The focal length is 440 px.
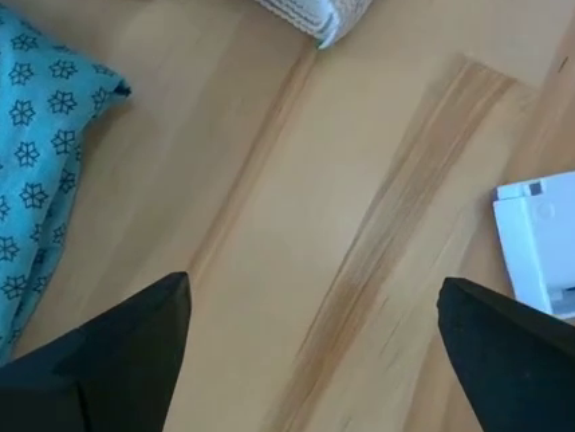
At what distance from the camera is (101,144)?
0.624ft

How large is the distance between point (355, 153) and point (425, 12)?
76mm

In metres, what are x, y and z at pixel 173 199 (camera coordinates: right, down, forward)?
(-0.050, -0.007, 0.188)

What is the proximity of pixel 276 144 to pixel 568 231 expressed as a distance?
0.12 metres

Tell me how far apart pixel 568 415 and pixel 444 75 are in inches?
6.43

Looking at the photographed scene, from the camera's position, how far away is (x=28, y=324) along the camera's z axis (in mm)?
180

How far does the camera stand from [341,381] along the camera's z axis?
0.18 meters

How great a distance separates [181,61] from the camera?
7.69 inches

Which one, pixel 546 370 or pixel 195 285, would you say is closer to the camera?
pixel 546 370

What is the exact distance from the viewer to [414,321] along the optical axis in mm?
185

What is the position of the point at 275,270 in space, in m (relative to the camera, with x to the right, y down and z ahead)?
(-0.005, 0.023, 0.186)

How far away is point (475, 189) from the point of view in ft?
0.63

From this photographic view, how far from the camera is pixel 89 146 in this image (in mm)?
190

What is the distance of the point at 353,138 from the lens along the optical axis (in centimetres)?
19.3

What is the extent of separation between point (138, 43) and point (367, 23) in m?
0.10

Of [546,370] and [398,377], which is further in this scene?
[398,377]

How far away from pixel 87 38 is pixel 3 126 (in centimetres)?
6.3

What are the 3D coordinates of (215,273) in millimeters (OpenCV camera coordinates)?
(-31, 24, 185)

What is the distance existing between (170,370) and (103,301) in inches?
4.19

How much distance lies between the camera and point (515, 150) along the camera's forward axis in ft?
0.64

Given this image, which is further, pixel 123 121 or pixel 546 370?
pixel 123 121
